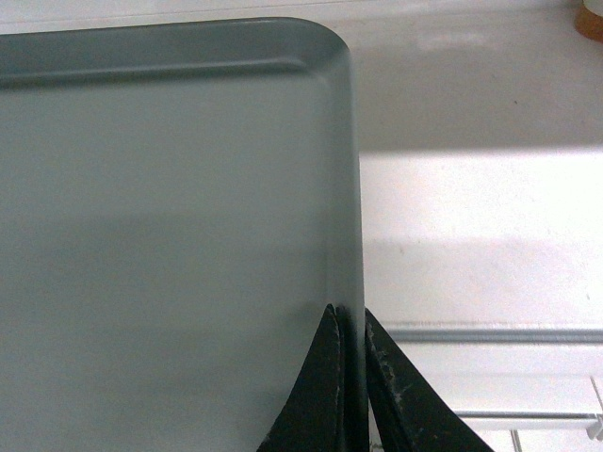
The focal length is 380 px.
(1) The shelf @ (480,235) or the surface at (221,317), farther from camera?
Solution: shelf @ (480,235)
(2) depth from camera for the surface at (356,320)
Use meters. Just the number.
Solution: 0.091
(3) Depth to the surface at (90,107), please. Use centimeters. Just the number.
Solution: 16.2
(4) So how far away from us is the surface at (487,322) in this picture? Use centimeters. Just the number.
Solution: 21.1
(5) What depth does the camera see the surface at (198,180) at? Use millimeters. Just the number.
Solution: 134
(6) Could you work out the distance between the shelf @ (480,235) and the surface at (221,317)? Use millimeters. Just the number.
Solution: 194
